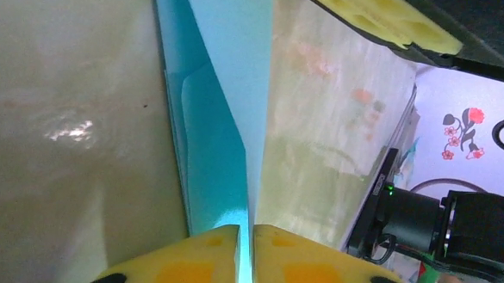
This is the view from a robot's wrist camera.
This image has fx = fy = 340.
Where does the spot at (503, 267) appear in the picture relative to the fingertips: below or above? The spot at (503, 267) appears below the fingertips in the picture.
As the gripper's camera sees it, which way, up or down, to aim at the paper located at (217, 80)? Go up.
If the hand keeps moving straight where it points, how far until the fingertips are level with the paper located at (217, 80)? Looks like 0.007 meters.
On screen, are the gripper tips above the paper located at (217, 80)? No.
